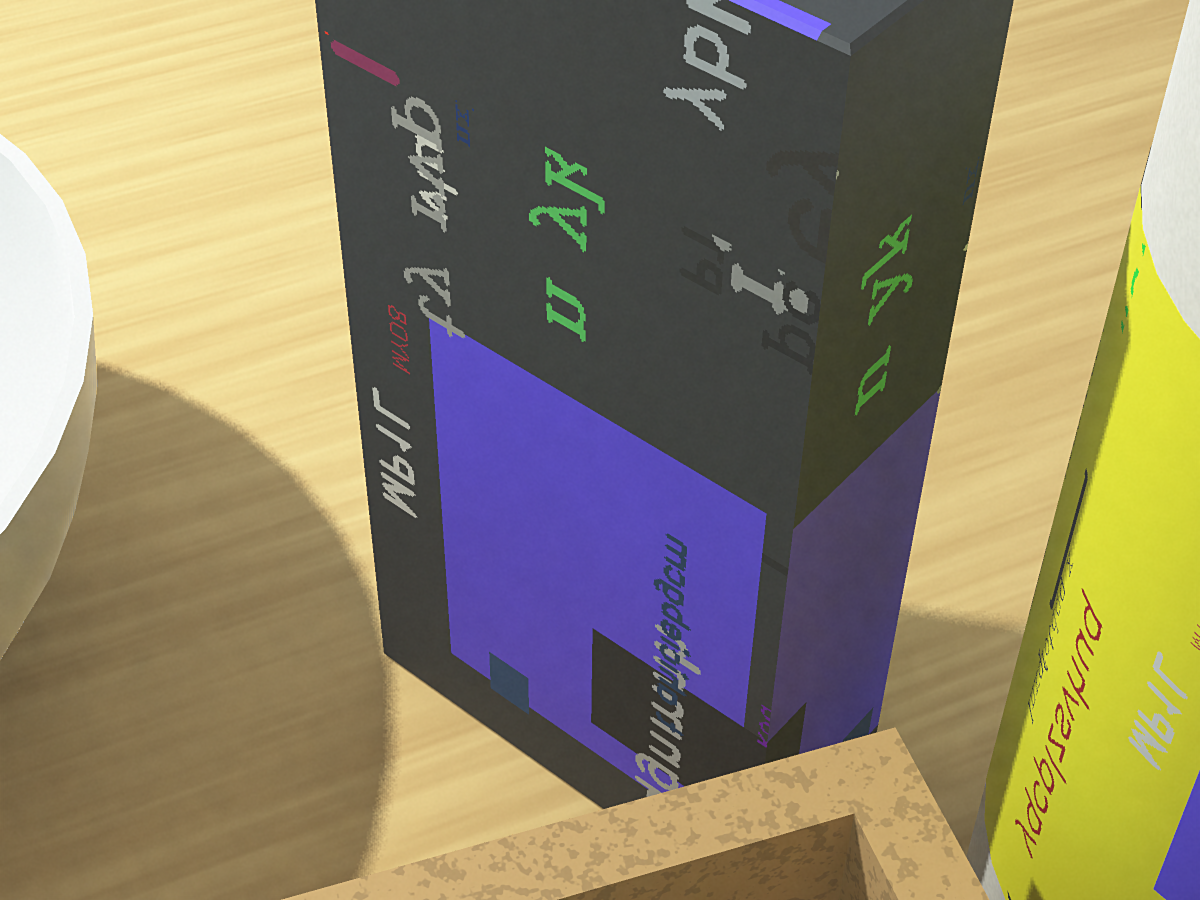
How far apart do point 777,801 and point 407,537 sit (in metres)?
0.102

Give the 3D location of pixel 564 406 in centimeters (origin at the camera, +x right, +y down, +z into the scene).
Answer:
(-0.5, -0.6, 28.5)

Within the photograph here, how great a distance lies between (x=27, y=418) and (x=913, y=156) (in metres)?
0.195

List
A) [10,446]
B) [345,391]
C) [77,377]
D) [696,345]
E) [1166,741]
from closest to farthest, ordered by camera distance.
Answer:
[1166,741] → [696,345] → [77,377] → [10,446] → [345,391]

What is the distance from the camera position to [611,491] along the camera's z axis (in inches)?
11.38

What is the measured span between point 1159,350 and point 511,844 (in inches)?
4.06

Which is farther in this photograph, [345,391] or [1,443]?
[345,391]

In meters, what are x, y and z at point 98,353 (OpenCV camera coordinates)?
(-0.109, -0.021, 0.429)

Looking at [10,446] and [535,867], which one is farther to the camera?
[10,446]

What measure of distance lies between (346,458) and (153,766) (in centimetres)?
8.2

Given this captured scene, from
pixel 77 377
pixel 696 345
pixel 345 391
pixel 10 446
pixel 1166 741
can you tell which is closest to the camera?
pixel 1166 741

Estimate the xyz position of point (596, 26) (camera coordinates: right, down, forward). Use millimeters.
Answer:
(0, -50, 235)

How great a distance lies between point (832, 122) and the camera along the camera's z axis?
0.717ft

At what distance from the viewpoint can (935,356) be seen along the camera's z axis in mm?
277

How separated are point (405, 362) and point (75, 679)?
10.6 centimetres

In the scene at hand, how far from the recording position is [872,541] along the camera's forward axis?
0.293 metres

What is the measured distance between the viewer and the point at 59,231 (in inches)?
13.37

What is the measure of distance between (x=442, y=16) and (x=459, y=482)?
0.288ft

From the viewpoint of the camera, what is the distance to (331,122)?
283 mm

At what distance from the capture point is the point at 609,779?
340mm

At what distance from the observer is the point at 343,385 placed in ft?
1.386

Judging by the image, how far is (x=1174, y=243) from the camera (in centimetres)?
20.7

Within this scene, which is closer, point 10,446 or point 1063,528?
point 1063,528
